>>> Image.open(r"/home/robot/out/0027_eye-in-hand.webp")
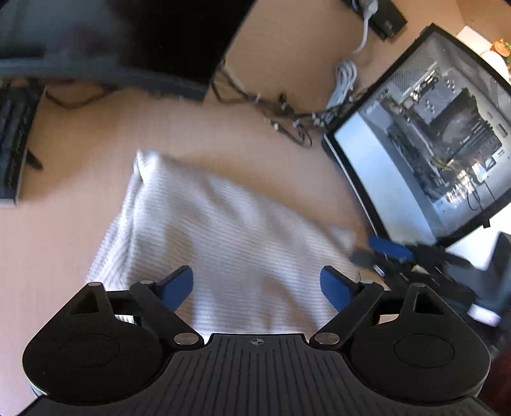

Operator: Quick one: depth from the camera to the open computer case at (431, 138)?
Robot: 13.0 inches
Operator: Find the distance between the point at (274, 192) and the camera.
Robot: 13.8 inches
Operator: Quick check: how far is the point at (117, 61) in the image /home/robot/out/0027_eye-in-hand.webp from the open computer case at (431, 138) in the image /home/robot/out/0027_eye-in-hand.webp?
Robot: 18.7 inches
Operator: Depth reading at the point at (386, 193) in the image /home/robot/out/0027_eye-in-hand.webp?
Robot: 16.0 inches
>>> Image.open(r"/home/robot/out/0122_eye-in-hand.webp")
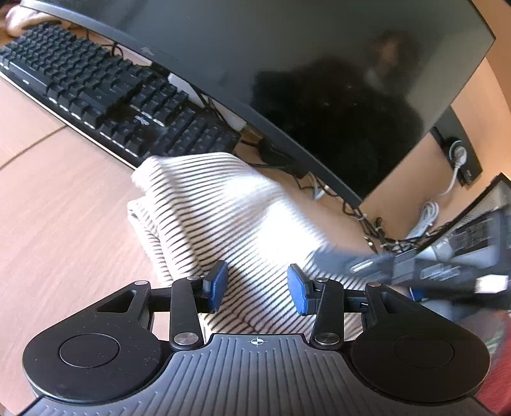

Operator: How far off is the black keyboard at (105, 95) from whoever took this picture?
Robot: 8.2 inches
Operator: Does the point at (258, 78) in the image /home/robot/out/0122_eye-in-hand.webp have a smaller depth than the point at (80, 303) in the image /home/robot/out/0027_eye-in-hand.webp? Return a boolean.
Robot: false
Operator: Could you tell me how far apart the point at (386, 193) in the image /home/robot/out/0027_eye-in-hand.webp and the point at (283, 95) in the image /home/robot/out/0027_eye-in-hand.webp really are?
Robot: 11.9 inches
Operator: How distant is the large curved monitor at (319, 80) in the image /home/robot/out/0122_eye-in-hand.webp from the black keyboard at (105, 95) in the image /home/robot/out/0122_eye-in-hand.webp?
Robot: 9.7 inches
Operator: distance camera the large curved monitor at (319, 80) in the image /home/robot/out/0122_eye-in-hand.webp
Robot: 9.4 inches
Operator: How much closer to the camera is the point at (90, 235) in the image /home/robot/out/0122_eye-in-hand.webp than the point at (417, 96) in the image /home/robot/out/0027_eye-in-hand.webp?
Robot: 7.4 inches
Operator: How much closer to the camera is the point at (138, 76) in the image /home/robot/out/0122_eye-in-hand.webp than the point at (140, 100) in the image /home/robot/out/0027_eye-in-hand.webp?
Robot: 2.3 inches
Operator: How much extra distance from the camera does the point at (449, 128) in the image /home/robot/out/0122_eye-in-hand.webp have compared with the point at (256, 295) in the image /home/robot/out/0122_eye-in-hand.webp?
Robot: 10.3 inches
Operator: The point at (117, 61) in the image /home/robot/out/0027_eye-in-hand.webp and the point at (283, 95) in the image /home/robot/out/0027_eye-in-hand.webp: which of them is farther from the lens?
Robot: the point at (283, 95) in the image /home/robot/out/0027_eye-in-hand.webp
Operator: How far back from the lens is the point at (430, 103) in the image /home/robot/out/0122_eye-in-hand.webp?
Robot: 9.1 inches
